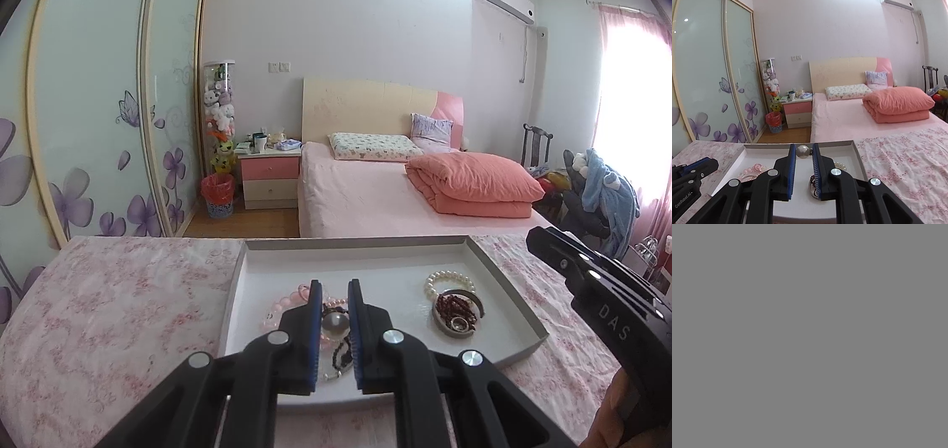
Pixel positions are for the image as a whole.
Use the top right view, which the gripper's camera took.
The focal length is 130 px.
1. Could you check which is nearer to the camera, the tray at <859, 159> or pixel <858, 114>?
the tray at <859, 159>
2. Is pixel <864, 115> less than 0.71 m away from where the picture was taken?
no
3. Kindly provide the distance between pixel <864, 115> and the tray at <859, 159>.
roughly 1.03 m
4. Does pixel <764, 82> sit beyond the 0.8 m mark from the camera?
yes
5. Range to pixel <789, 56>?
roughly 2.01 m
